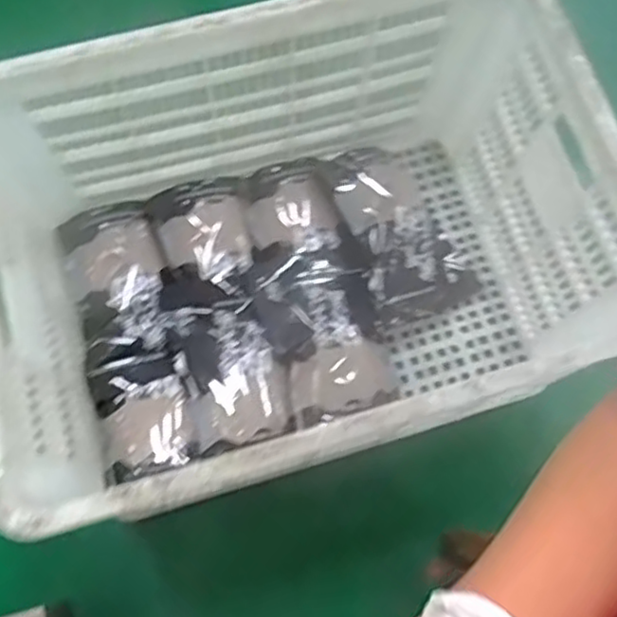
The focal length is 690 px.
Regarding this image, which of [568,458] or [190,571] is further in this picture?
[190,571]

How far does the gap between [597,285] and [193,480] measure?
46.7 cm

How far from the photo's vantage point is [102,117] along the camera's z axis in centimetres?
74.2

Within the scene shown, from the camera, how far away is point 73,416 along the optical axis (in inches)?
29.71

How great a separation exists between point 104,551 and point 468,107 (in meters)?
0.708

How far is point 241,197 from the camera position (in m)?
0.949

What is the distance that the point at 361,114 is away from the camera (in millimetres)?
893

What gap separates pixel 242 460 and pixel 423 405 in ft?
0.499

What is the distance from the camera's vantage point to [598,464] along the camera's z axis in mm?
320

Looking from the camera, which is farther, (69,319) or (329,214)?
(329,214)

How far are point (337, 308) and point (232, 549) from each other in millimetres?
321

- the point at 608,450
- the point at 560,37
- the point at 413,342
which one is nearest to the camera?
the point at 608,450

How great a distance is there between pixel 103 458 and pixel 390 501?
1.164 feet

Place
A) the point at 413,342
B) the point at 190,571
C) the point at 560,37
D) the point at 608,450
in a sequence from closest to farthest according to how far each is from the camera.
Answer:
the point at 608,450 < the point at 560,37 < the point at 190,571 < the point at 413,342

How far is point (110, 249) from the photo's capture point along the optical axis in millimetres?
902

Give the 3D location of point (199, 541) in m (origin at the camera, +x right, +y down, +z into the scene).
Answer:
(-0.132, 0.281, 0.844)

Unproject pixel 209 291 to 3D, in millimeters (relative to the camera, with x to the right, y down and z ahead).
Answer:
(-130, -23, 903)

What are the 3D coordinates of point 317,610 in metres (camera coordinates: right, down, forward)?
(0.010, 0.368, 0.858)

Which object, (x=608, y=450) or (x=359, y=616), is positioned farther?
(x=359, y=616)

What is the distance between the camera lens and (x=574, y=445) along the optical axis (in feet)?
1.101

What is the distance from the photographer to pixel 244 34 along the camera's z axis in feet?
2.222

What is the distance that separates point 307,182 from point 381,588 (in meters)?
0.537

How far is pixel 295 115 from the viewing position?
838 millimetres
